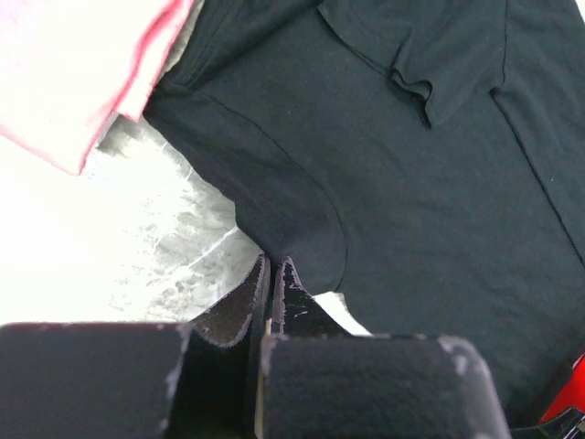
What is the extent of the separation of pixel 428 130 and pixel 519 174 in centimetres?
13.2

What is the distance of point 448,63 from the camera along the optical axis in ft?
0.987

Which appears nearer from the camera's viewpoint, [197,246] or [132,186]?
[132,186]

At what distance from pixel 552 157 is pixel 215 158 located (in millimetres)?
363

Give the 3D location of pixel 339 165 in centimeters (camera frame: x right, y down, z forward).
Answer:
(3.9, -4.6, 29.0)

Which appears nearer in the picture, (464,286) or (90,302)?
(90,302)

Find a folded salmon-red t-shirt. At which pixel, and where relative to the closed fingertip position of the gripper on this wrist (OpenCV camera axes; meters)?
(82, 64), offset (-0.090, -0.090, 0.014)

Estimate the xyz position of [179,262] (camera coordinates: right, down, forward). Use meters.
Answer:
(-0.081, 0.030, 0.259)

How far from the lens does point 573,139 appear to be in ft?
1.279

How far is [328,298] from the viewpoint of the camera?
12.38 inches

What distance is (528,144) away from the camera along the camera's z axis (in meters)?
0.365

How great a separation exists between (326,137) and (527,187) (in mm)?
246

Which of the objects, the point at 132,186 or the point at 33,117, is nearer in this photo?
the point at 33,117

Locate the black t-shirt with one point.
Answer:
(420, 183)

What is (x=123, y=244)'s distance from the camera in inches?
9.54

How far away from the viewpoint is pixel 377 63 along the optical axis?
0.282 metres

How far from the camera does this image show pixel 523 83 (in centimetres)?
34.5

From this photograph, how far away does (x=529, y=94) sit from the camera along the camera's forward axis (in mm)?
350

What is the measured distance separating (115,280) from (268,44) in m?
0.195
